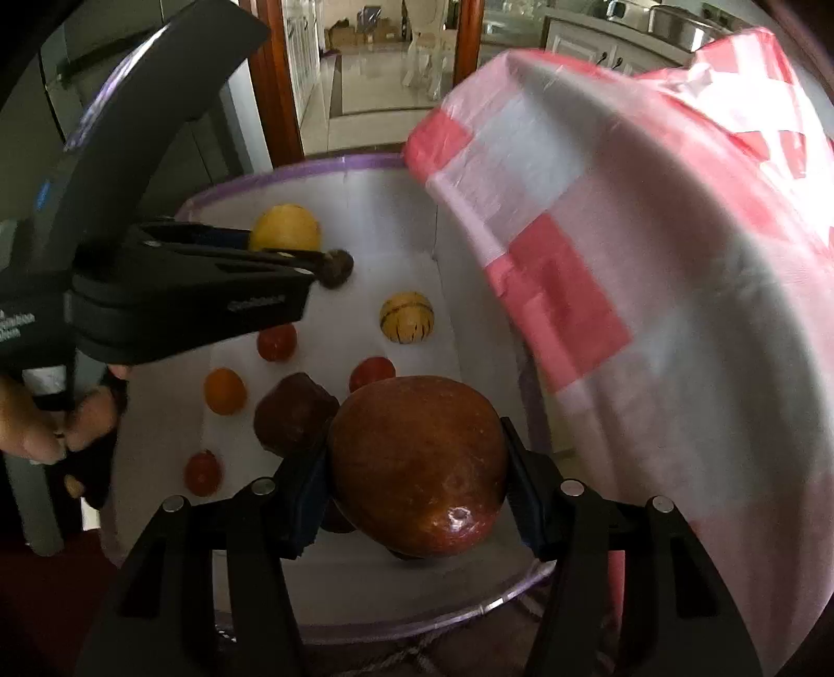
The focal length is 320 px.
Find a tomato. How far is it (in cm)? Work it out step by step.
Location: (378, 367)
Edge pixels: (350, 378), (392, 363)
Apparent span = sqrt((392 - 350)**2 + (378 - 363)**2) = 45 px
Real span ~ 3.6 cm
Distance from the camera = focal length * real span / apparent span = 320 * 3.6 / 45 = 25.6 cm
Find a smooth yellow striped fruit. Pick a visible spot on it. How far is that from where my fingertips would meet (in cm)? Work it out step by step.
Where the fingertips would meet: at (420, 433), depth ~ 12.9 cm
Smooth yellow striped fruit: at (406, 316), depth ~ 25.9 cm
Forward = object depth - fingertip depth = 25.9 - 12.9 = 13.0 cm
Right of the fingertips ~ -1.0 cm
Down from the fingertips ~ -6.0 cm
Distance = sqrt(forward**2 + right**2 + down**2) = sqrt(13.0**2 + (-1.0)**2 + (-6.0)**2) = 14.4 cm
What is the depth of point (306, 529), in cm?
7.1
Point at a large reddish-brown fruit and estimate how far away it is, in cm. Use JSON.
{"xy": [418, 452], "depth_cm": 8.4}
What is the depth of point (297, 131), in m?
1.06
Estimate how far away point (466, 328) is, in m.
0.25
